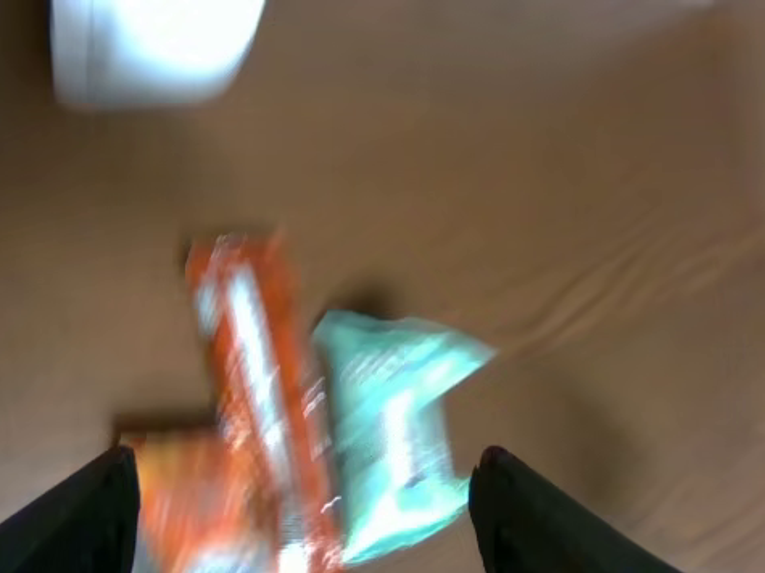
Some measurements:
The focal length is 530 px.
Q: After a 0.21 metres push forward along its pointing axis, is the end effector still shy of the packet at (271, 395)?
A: no
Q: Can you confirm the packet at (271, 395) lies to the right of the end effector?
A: no
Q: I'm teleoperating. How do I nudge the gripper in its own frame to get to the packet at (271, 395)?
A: left 0.015 metres, then down 0.081 metres, then forward 0.131 metres
